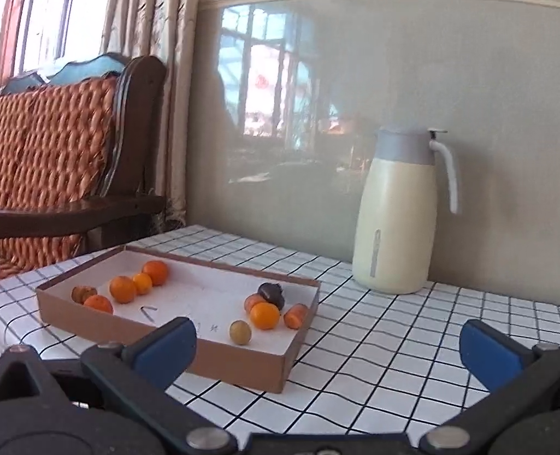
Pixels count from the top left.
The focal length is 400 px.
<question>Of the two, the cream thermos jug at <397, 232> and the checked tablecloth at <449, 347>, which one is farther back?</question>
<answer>The cream thermos jug.</answer>
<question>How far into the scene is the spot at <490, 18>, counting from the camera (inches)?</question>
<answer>23.9in.</answer>
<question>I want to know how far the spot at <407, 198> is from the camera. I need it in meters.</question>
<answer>0.615m.</answer>
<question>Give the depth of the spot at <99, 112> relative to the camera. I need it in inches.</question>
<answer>35.4in.</answer>
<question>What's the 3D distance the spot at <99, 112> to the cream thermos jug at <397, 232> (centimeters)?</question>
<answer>74.2cm.</answer>
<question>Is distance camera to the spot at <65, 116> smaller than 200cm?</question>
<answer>Yes.</answer>
